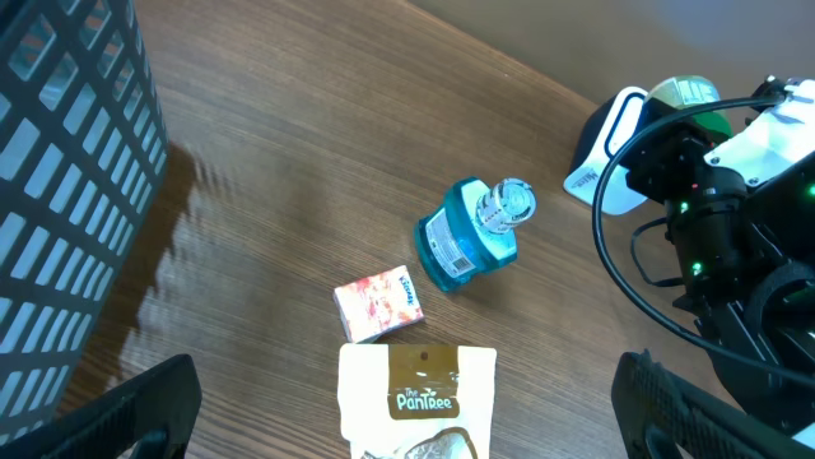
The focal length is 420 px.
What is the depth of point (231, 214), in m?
0.399
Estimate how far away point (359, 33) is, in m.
0.502
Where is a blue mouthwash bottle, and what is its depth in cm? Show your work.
Location: (465, 235)
Endpoints: (457, 184), (496, 268)
Size in pixels = sqrt((496 - 457)^2 + (268 - 184)^2) = 93 px
Real size: about 7.2 cm
Distance = focal length * real size / size in pixels = 420 * 7.2 / 93 = 32.5 cm
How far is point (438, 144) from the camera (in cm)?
48.4
